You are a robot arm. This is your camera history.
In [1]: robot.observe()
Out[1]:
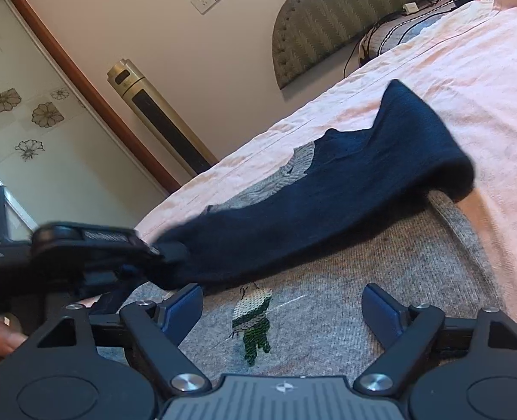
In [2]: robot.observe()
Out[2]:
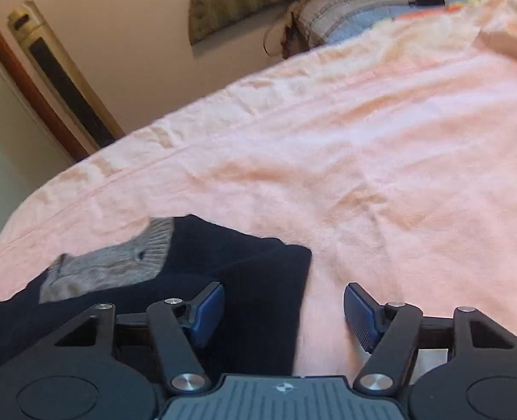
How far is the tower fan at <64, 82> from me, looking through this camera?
Roughly 92.9 cm from the viewpoint.
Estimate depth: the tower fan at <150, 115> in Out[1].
It's roughly 123.4 cm from the lens.
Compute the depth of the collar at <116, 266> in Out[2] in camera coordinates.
27.8 cm, roughly.
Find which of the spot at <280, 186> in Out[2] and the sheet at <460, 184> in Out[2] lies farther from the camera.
The spot at <280, 186> in Out[2], by depth.
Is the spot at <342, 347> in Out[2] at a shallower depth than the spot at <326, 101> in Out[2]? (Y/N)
Y
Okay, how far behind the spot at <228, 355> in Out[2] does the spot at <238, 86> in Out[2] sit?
About 29.3 cm.
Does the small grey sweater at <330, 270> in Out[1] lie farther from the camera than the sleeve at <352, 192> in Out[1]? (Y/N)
N
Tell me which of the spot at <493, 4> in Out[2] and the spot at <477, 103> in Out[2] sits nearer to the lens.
The spot at <477, 103> in Out[2] is closest.
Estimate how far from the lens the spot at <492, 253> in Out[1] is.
10.8 cm.
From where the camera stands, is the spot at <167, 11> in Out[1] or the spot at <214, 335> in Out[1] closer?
Closer: the spot at <214, 335> in Out[1]
